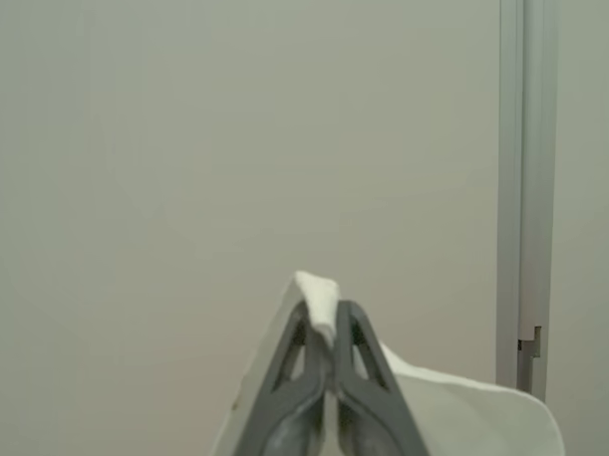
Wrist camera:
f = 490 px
Let me know the depth of point (126,395). I need it in inches. Return JSON.
Answer:
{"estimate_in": 16.1}
Quick one: depth of point (573,411)? I need it in inches. Return JSON.
Answer:
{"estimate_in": 20.0}
Can you tell if point (267,156) is more than 40 inches away from the camera? Return JSON.
Answer:
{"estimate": false}
More than 7.6 inches between the camera and point (173,212)? Return JSON.
Answer:
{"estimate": true}
Estimate how far from the lens point (336,85) is. I need it in inches. Return JSON.
Answer:
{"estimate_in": 17.5}
